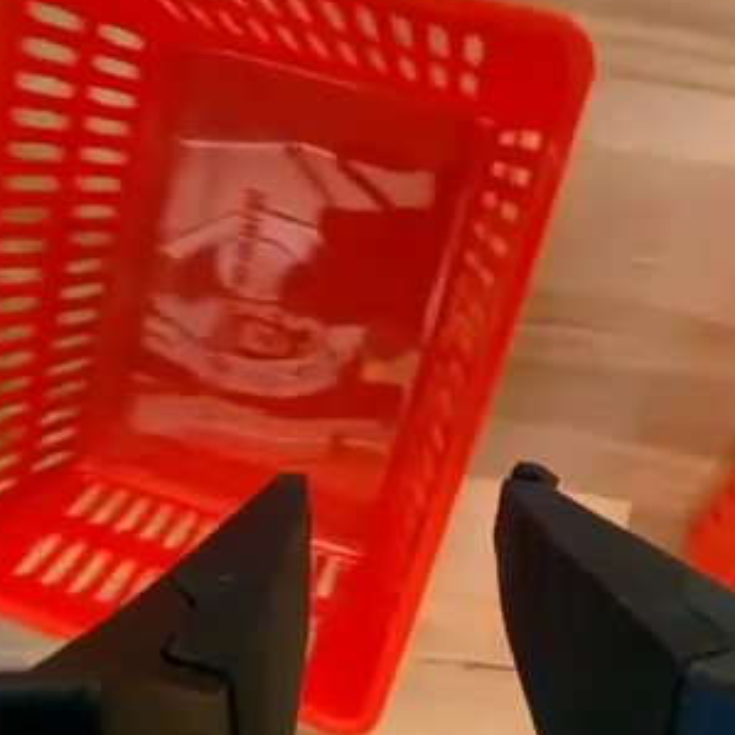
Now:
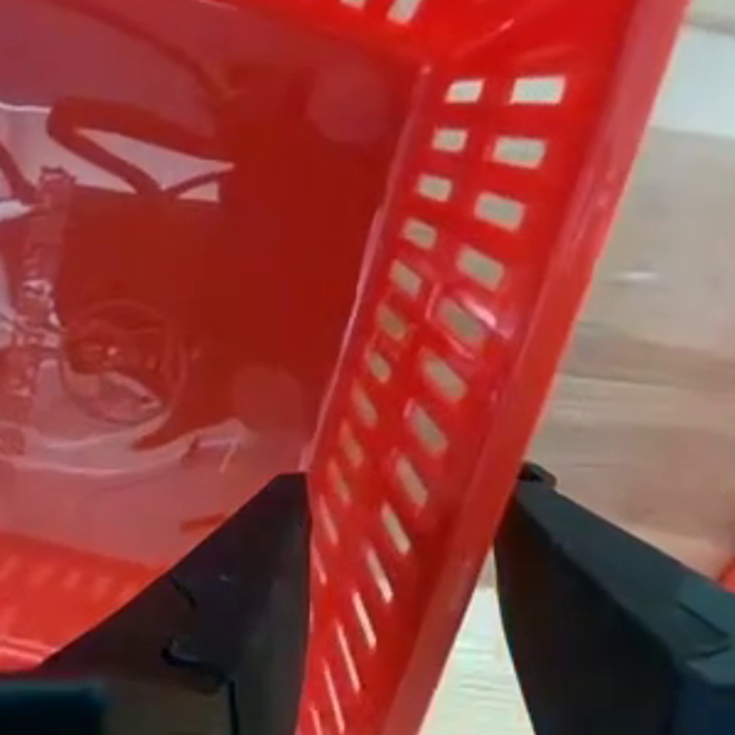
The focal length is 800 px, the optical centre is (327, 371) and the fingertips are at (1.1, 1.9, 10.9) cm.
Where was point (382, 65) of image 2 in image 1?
[463, 118]
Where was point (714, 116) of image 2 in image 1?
[714, 150]
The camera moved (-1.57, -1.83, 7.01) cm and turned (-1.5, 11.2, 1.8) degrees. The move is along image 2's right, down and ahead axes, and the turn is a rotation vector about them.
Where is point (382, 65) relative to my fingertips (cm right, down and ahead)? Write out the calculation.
Match in image 1: (463, 118)
Lens distortion: small
Without the rotation = (463, 118) rotated by (1.5, -11.2, -1.8) degrees = (298, 96)
Parallax in x = 298 - 382 = -84 px
Pixels from centre = 298 - 327 = -29 px
Depth = (focal length * move right - pixels from centre * move ahead) / parallax = (800 * (-1.57) - (-29) * 7.01) / (-84) = (-1256 - (-203.29)) / (-84) = -1052.71 / (-84) = 12.5 cm
Right of the camera = (x - centre x) * depth / focal length = (382 - 327) * 12.5 / 800 = 0.9 cm
Down from the camera = (y - centre y) * depth / focal length = (65 - 371) * 12.5 / 800 = -4.8 cm
Offset = (right, down, depth) - fingertips = (0.9, -4.8, 12.5) - (1.1, 1.9, 10.9) = (-0.2, -6.7, 1.6) cm
Is that point where the fingertips would close? no
